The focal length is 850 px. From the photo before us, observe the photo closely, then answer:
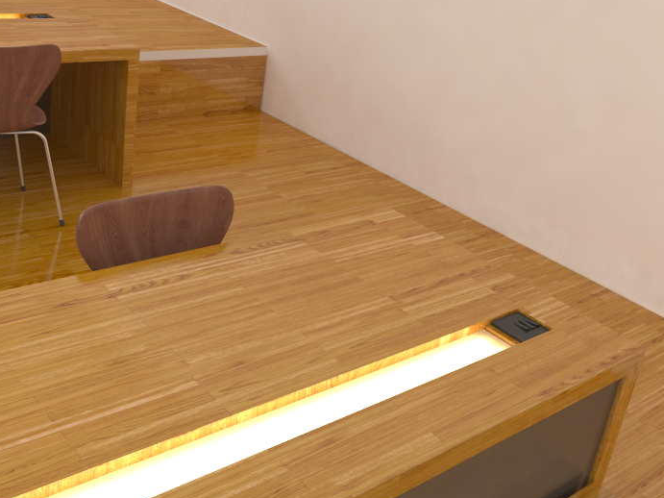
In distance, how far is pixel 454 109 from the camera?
12.6 ft

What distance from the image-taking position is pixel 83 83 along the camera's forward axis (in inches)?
147

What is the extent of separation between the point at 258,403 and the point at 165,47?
11.0 feet

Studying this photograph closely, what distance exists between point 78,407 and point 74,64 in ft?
9.06

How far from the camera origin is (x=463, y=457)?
1406 mm

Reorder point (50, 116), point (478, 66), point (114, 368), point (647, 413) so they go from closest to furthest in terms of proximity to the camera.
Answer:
point (114, 368), point (647, 413), point (478, 66), point (50, 116)

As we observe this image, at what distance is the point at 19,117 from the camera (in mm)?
2958

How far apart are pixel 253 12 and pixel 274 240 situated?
3.18m

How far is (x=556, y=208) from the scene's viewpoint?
3.52 metres

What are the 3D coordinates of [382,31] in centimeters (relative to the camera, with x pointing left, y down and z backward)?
(-25, -105, -408)

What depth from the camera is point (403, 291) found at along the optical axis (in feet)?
5.96

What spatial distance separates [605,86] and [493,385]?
2.06 meters

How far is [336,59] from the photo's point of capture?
4.36m

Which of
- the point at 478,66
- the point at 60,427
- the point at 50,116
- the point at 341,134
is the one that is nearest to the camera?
the point at 60,427

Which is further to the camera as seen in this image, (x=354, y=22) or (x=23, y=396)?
(x=354, y=22)

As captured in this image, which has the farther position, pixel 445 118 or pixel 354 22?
pixel 354 22

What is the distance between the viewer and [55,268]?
9.57 feet

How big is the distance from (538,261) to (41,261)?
6.40 feet

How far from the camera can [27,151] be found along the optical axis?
12.6 ft

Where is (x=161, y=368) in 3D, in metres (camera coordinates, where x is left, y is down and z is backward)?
(0.28, 0.20, -1.44)

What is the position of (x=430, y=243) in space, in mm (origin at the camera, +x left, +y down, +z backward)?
(-239, -13, -2060)

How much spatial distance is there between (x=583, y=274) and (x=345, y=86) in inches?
62.9
